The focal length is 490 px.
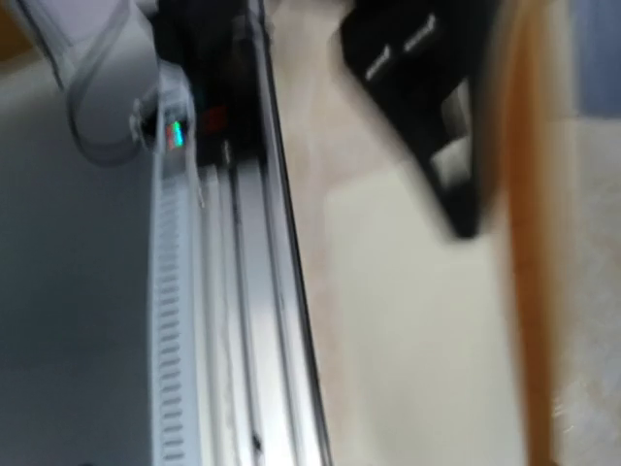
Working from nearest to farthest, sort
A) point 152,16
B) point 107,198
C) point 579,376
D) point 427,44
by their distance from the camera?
1. point 427,44
2. point 579,376
3. point 152,16
4. point 107,198

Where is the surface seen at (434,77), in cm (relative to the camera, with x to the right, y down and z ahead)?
(4.5, -5.5, 16.7)

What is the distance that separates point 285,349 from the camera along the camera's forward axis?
0.360m

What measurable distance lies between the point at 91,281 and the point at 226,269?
13.7 centimetres

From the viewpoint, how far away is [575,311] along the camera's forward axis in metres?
0.316

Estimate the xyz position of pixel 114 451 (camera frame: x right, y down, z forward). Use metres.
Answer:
(-0.148, 0.170, 0.352)

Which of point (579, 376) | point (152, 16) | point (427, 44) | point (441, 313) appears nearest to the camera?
point (427, 44)

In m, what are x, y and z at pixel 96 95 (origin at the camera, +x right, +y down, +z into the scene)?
(-0.258, -0.170, 0.571)

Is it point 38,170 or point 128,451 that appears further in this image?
point 38,170

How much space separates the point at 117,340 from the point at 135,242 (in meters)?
0.094

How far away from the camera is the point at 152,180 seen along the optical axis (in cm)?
47.5

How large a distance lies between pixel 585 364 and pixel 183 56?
1.309 ft

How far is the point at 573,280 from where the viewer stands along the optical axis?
12.85 inches

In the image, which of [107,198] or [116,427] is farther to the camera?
[107,198]

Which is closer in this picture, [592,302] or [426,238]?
[592,302]

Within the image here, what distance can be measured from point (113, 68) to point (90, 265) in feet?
0.929

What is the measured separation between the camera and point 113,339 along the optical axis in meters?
0.400

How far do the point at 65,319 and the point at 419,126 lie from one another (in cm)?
38.5

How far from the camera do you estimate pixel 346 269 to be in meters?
0.378

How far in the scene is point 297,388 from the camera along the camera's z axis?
1.126ft

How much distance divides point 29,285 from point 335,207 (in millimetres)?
313

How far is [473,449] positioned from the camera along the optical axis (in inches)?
11.55

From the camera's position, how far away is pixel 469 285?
1.136ft
